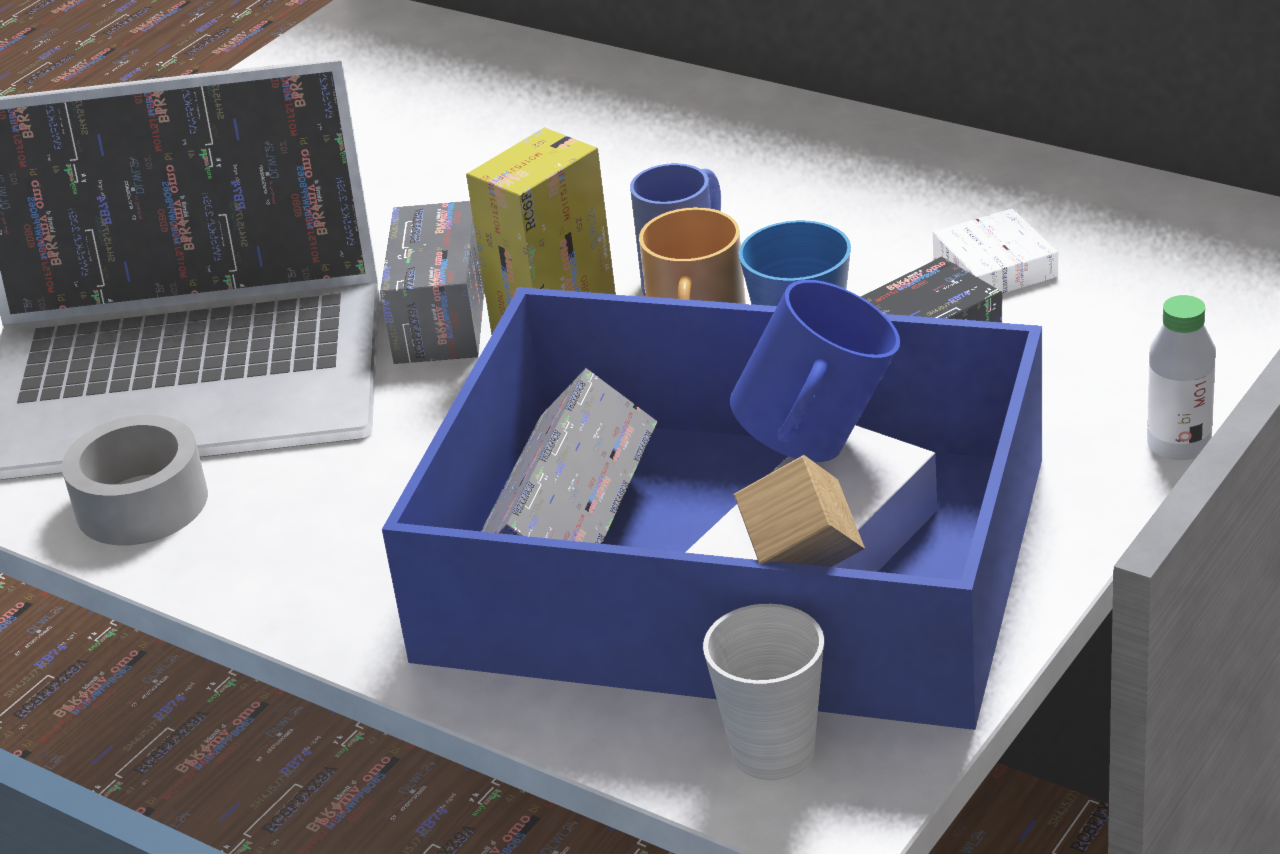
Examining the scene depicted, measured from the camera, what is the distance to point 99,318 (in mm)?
2134

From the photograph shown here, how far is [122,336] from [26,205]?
136 mm

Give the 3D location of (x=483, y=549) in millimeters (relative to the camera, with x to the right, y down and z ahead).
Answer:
(-104, 82, 1662)

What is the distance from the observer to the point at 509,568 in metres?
1.666

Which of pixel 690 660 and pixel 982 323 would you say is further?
pixel 982 323

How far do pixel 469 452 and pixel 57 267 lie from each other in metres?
0.510

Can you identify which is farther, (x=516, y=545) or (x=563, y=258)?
(x=563, y=258)

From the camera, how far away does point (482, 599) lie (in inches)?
66.55

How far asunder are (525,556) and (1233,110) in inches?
32.15

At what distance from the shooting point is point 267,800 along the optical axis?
279.7 cm

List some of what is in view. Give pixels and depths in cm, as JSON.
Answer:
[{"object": "box", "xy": [574, 466], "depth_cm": 178.2}]

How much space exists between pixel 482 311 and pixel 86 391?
1.095 feet

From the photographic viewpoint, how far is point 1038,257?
2.044m

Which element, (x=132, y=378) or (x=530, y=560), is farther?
(x=132, y=378)

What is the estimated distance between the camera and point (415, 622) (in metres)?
1.721

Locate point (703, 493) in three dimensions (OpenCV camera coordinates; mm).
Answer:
(48, 50, 1867)

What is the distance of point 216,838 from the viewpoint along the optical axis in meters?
2.756

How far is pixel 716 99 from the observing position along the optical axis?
2.367m
